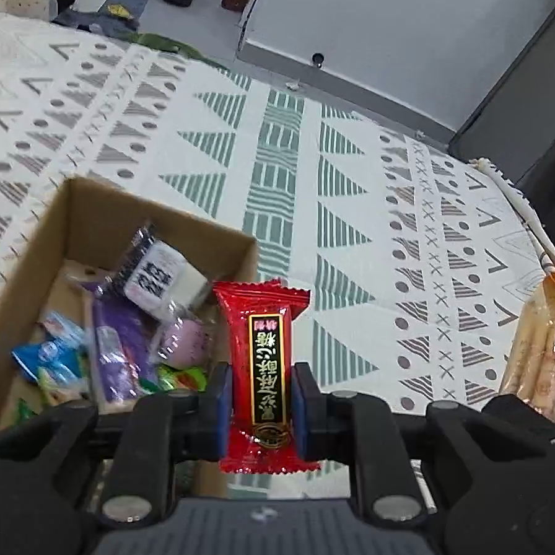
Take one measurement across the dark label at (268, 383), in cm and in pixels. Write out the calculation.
Physical size ≈ 3.6 cm
Endpoints: (266, 314), (270, 424)
Size in the image = √((270 - 266)² + (424 - 314)²) = 110 px
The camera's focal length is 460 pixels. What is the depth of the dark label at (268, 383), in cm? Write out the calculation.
Depth = focal length × physical size / size in the image = 460 × 3.6 / 110 = 15.1 cm
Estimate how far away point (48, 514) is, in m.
0.05
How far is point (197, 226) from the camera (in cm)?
32.9
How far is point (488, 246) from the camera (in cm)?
59.7
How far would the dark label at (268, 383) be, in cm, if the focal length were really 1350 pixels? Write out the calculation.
Depth = focal length × physical size / size in the image = 1350 × 3.6 / 110 = 44.2 cm
